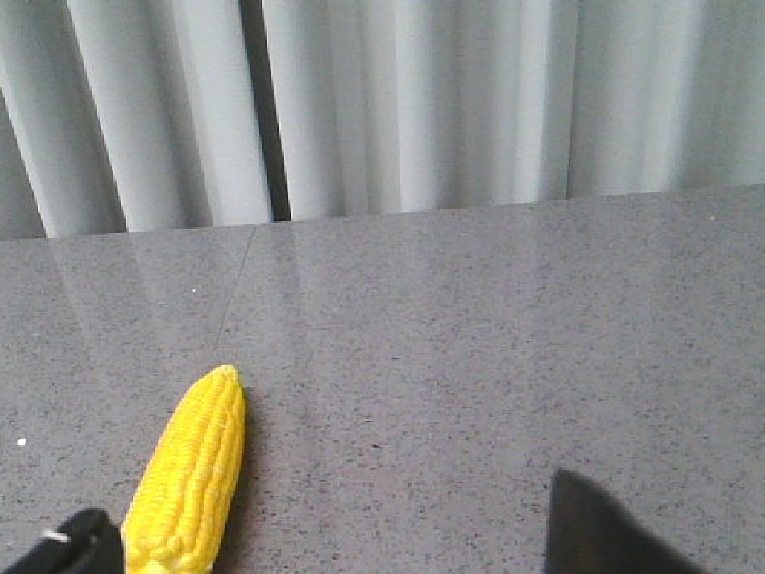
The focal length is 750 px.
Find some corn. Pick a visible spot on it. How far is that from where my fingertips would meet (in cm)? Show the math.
Where the fingertips would meet: pixel (344, 557), depth ~ 11.7 cm
Corn: pixel (174, 522), depth ~ 35.1 cm
Ahead = object depth - fingertip depth = 35.1 - 11.7 = 23.4 cm
Right of the fingertips ~ -7.3 cm
Down from the fingertips ~ 4.8 cm
Total distance = sqrt(ahead**2 + right**2 + down**2) = sqrt(23.4**2 + (-7.3)**2 + 4.8**2) = 25.0 cm
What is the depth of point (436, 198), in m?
0.75
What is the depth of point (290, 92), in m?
0.71
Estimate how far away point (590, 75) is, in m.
0.69
